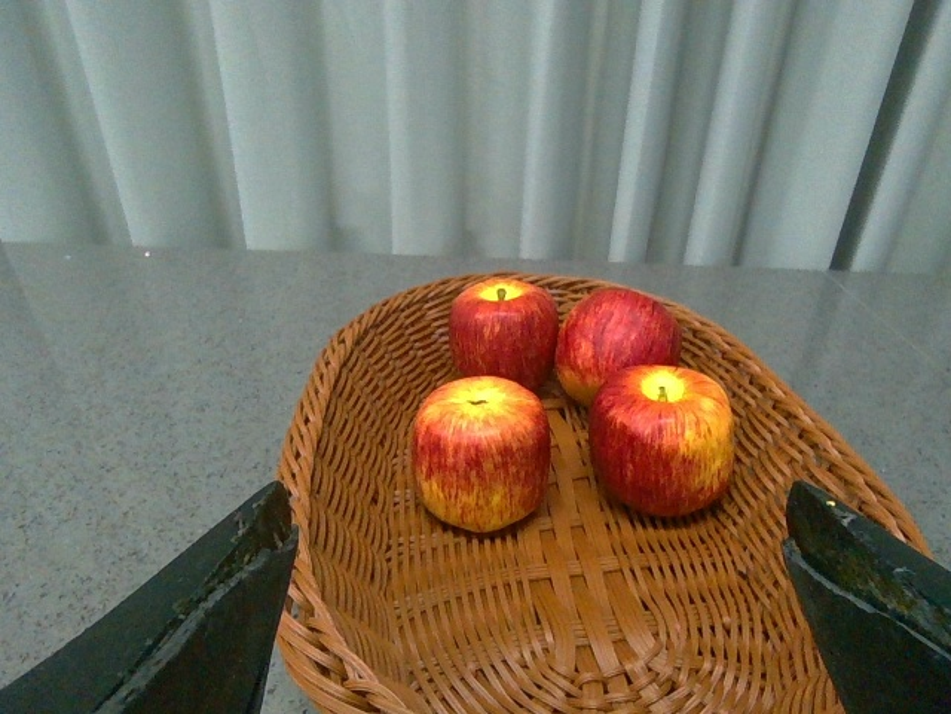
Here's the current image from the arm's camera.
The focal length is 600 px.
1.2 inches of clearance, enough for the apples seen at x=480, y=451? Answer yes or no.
no
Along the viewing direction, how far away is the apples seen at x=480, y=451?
9.8 inches
